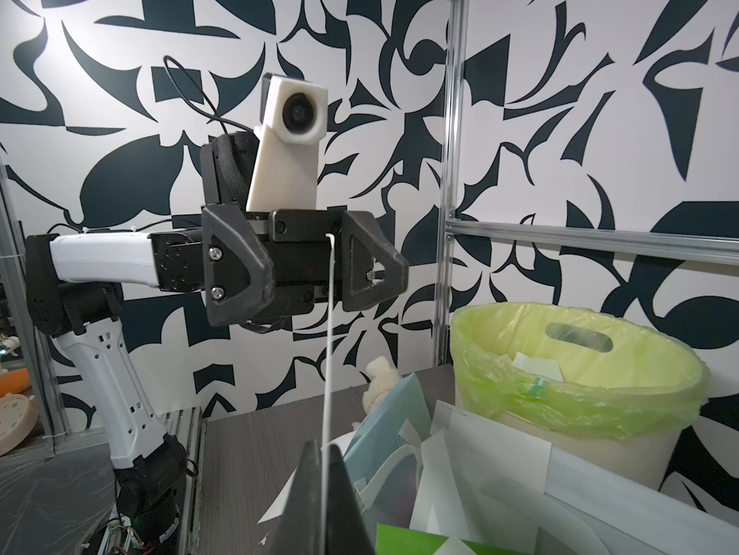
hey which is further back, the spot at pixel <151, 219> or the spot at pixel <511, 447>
The spot at pixel <151, 219>.
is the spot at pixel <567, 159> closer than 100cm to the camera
Yes.
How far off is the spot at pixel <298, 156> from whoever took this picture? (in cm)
Approx. 20.1cm.
